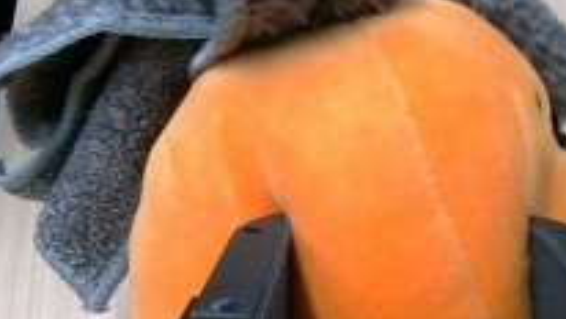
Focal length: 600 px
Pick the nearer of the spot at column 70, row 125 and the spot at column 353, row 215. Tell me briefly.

That would be the spot at column 353, row 215.

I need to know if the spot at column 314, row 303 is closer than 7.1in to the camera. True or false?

true

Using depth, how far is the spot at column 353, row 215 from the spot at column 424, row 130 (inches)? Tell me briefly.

Close to 0.7in.

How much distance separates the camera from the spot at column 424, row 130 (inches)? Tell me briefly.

3.4in or so.

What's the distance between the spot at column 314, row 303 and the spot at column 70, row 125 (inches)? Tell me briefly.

It's about 4.1in.

